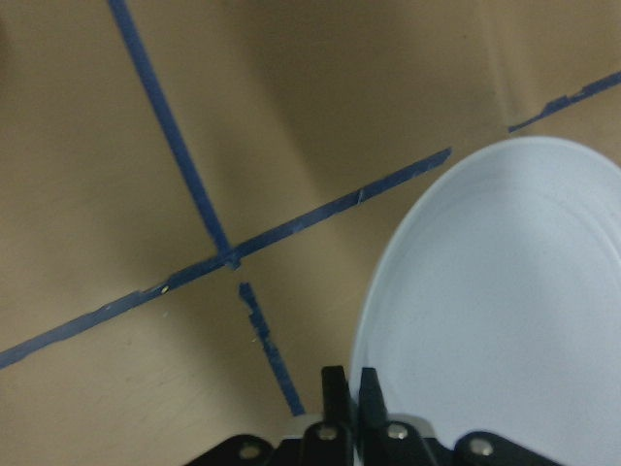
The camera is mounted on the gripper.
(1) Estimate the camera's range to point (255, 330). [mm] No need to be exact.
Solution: 312mm.
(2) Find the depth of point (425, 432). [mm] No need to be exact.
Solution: 154mm.
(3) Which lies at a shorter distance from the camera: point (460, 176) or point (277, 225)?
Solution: Point (460, 176).
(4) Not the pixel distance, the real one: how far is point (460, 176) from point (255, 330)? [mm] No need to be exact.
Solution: 185mm.
